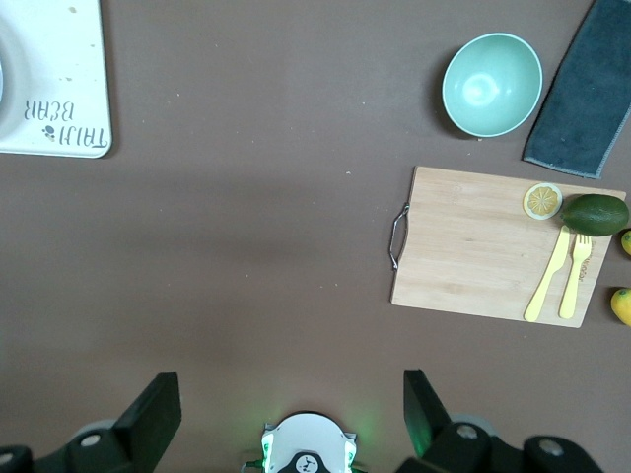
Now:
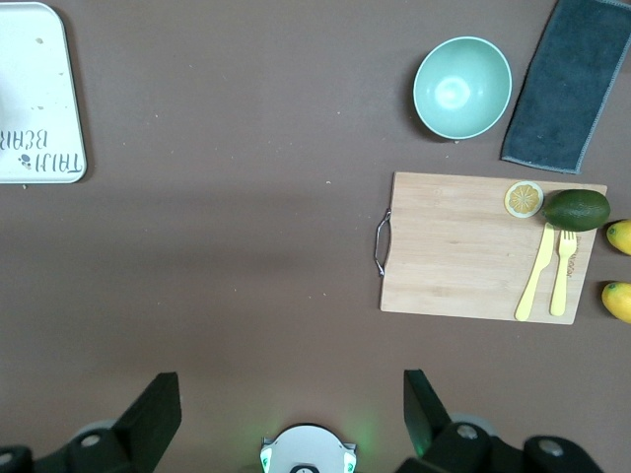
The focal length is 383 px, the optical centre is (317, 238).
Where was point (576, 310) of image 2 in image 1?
[584, 314]
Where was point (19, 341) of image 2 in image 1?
[24, 315]
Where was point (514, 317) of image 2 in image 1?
[523, 318]
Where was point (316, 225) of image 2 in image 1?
[333, 215]
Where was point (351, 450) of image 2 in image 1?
[352, 440]
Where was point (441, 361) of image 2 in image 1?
[447, 357]
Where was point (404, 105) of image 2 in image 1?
[430, 100]
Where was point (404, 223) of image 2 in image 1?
[421, 218]
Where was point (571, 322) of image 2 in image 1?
[578, 326]
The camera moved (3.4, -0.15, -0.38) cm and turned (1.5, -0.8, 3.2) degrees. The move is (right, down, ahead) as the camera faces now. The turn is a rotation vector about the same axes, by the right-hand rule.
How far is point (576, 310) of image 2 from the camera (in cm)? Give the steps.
In image 1: (584, 314)
Lens distortion: small
Corrected for the turn = (584, 314) rotated by (-1.5, 0.8, -3.2) degrees = (598, 310)
Parallax in x = 598 - 576 = 22 px
Pixels from centre = 598 - 317 = 281 px
Depth = (focal length * move right - pixels from centre * move ahead) / parallax = (383 * 3.4 - 281 * (-0.38)) / 22 = (1302.2 - (-106.78)) / 22 = 1408.98 / 22 = 64.0 cm
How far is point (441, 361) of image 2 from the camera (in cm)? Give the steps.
In image 1: (447, 357)
Lens distortion: small
Corrected for the turn = (447, 357) rotated by (-1.5, 0.8, -3.2) degrees = (461, 361)
Parallax in x = 461 - 441 = 20 px
Pixels from centre = 461 - 317 = 144 px
Depth = (focal length * move right - pixels from centre * move ahead) / parallax = (383 * 3.4 - 144 * (-0.38)) / 20 = (1302.2 - (-54.72)) / 20 = 1356.92 / 20 = 67.8 cm
